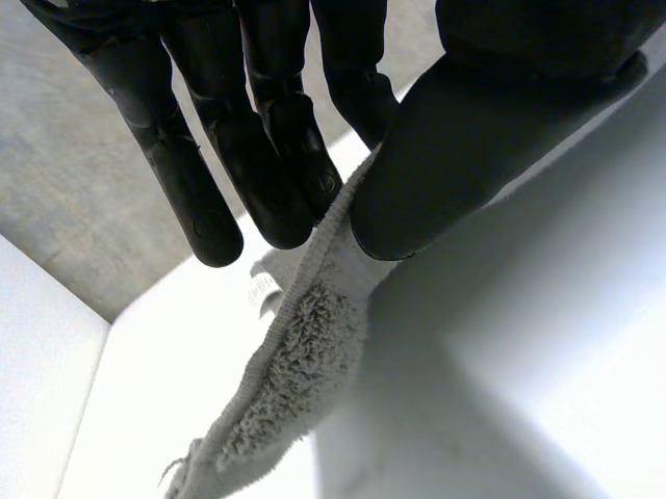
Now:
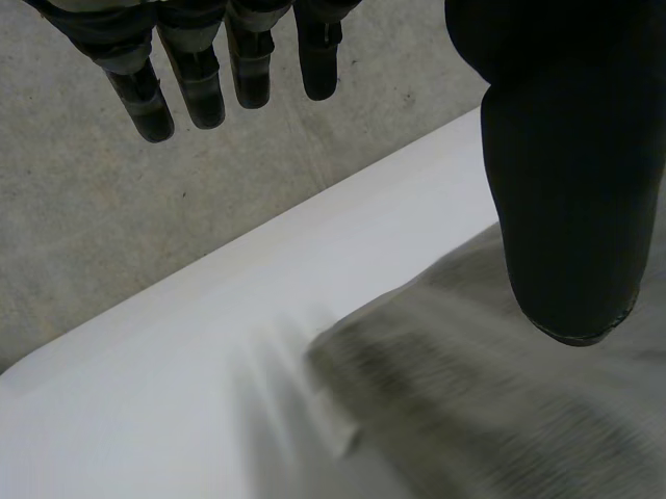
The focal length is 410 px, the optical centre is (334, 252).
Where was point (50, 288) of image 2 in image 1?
[137, 245]
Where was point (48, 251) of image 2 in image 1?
[129, 212]
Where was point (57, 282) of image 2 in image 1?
[142, 239]
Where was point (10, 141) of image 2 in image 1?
[83, 119]
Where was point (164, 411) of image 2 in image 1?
[269, 310]
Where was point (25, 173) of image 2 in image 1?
[99, 146]
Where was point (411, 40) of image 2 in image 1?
out of view
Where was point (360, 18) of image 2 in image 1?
out of view
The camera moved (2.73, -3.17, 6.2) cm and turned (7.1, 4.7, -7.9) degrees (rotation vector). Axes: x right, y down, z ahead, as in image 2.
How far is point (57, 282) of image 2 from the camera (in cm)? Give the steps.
In image 1: (142, 239)
Lens distortion: small
Without the rotation = (142, 239) rotated by (-7.1, -4.7, 7.9) degrees = (100, 260)
Disparity in x = 100 - 57 = 43 px
Pixels from centre = 100 - 334 = -234 px
Depth = (focal length · move right - pixels from centre · move ahead) / disparity = (410 · 2.73 - (-234) · 6.2) / 43 = (1119.3 - (-1450.8)) / 43 = 2570.1 / 43 = 59.8 cm
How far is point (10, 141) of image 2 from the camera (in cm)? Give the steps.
In image 1: (83, 119)
Lens distortion: small
Without the rotation = (83, 119) rotated by (-7.1, -4.7, 7.9) degrees = (63, 132)
Disparity in x = 63 - 10 = 53 px
Pixels from centre = 63 - 334 = -271 px
Depth = (focal length · move right - pixels from centre · move ahead) / disparity = (410 · 2.73 - (-271) · 6.2) / 53 = (1119.3 - (-1680.2)) / 53 = 2799.5 / 53 = 52.8 cm
